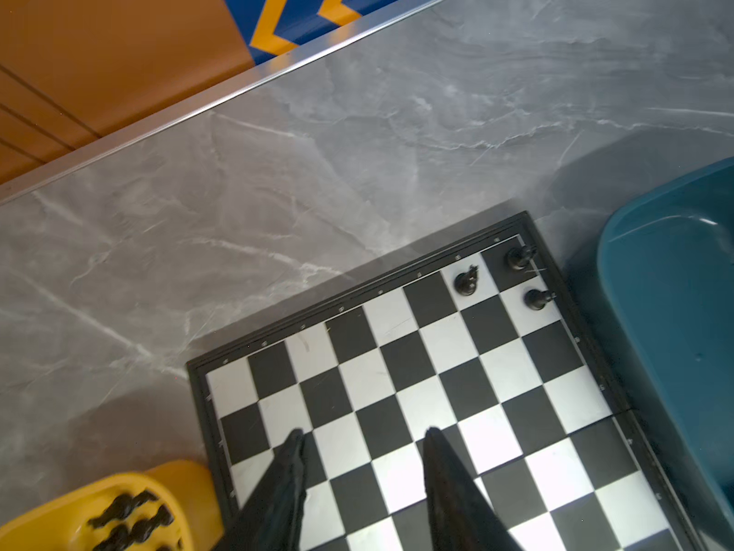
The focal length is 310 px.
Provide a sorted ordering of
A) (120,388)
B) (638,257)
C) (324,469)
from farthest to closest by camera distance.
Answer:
1. (120,388)
2. (638,257)
3. (324,469)

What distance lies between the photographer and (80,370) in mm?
295

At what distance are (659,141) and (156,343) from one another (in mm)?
503

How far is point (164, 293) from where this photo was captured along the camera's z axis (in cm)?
30.2

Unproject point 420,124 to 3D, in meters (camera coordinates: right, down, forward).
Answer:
(0.054, -0.143, 0.310)

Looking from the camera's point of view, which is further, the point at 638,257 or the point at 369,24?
the point at 369,24

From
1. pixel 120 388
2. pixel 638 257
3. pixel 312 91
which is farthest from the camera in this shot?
pixel 312 91

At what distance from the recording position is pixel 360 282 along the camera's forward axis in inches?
11.25

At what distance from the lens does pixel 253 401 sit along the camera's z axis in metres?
0.254

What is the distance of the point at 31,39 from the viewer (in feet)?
0.862

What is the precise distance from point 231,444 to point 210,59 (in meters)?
0.368

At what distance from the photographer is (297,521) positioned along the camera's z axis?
8.2 cm

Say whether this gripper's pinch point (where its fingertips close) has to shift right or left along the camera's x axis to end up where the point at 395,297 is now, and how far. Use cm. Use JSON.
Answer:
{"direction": "right", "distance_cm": 2.4}

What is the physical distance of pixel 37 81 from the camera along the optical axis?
29.1 centimetres

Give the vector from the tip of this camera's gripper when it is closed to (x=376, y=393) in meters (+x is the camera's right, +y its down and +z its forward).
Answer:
(0.009, 0.038, 0.152)

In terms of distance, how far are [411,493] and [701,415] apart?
9.01 inches

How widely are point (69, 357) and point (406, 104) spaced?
1.332 ft

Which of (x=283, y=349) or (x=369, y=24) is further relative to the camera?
(x=369, y=24)

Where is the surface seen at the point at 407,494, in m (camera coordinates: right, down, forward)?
(0.030, 0.152, 0.232)

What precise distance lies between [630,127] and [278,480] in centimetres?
38.8

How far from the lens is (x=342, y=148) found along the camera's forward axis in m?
0.313

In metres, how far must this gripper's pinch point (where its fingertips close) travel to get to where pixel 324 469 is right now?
0.174

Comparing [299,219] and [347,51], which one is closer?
[299,219]

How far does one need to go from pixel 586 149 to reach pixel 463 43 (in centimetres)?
16.3

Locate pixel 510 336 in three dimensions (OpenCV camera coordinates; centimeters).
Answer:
(11.3, 4.5, 24.5)

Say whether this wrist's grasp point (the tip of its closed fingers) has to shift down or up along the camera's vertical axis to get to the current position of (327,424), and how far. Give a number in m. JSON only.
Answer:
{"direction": "down", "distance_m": 0.061}

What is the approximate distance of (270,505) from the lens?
0.066 m
